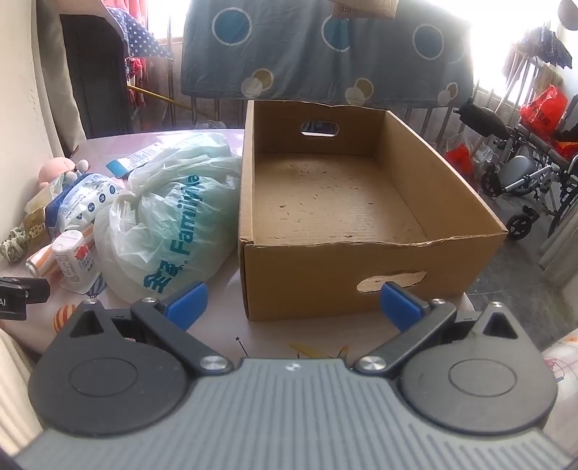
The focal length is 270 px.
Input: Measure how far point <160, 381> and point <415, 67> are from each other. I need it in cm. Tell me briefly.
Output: Point <160, 381> and point <415, 67> sit about 170.0 cm from each other.
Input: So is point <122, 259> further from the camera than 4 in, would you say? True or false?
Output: true
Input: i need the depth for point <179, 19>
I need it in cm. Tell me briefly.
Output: The range from the camera to point <179, 19> is 110.4 cm.
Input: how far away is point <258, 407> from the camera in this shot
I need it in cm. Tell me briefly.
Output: Point <258, 407> lies at roughly 4.1 cm from the camera.
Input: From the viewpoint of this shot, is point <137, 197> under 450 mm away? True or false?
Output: true
